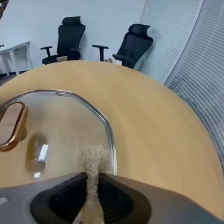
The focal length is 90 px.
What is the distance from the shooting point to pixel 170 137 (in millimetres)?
247

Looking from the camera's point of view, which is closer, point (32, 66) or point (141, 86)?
point (141, 86)

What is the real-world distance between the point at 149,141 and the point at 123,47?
5.013ft

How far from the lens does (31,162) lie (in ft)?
0.32

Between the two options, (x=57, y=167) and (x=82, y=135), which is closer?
(x=57, y=167)

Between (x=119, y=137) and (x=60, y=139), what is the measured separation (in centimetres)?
12.0

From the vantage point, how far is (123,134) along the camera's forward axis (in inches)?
7.85

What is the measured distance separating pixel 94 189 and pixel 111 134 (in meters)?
0.11

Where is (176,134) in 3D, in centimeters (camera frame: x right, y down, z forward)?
(20.8, 6.4, 26.6)

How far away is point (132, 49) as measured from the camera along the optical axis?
1187mm

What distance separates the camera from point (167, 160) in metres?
0.19

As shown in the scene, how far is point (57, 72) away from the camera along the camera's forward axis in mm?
320

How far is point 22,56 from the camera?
4.187 feet

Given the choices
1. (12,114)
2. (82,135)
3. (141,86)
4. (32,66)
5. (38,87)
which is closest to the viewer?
(12,114)

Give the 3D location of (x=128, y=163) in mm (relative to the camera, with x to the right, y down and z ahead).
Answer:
(34, 95, 156)

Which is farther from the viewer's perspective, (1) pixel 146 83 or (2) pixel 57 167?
(1) pixel 146 83

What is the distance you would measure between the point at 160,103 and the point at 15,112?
0.43 metres

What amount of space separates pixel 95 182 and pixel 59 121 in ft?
0.46

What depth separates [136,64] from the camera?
1355 mm

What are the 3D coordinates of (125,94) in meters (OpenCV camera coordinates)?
(0.045, -0.062, 0.324)

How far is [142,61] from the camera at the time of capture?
50.64 inches

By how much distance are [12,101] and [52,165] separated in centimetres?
21.1

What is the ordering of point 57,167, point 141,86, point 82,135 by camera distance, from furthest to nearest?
point 141,86 > point 82,135 > point 57,167
